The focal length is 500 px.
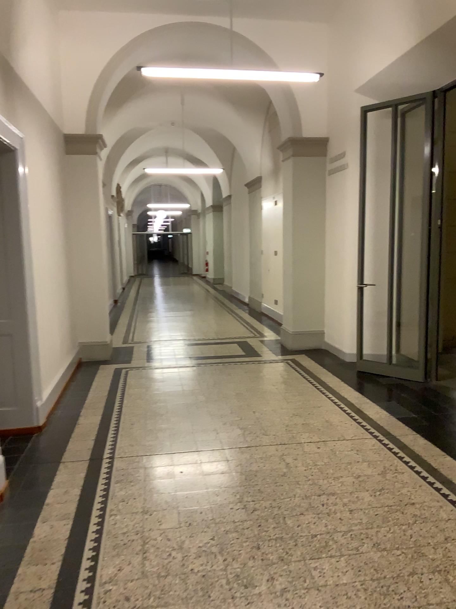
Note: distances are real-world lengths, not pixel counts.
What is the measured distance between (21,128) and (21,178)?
0.39 metres

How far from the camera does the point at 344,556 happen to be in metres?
2.52

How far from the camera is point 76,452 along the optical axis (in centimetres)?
378

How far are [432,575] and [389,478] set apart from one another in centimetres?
96

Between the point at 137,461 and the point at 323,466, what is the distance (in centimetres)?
132

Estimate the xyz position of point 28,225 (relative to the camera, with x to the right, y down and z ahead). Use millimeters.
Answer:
(-1679, -606, 4246)

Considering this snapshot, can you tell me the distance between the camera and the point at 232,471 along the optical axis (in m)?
3.47

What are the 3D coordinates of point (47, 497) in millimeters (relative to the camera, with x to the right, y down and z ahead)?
(-1111, 1232, 3107)

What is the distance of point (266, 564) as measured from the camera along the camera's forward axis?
8.13ft

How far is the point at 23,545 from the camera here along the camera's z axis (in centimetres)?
263

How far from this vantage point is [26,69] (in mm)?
4355

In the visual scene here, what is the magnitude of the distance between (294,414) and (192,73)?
3073 mm

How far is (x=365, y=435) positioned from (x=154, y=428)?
175cm

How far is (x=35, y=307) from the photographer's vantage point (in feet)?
16.0

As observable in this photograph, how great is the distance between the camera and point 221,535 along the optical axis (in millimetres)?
2709

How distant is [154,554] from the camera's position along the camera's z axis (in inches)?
101

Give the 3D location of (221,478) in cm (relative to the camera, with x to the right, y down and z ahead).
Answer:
(-4, 121, 336)
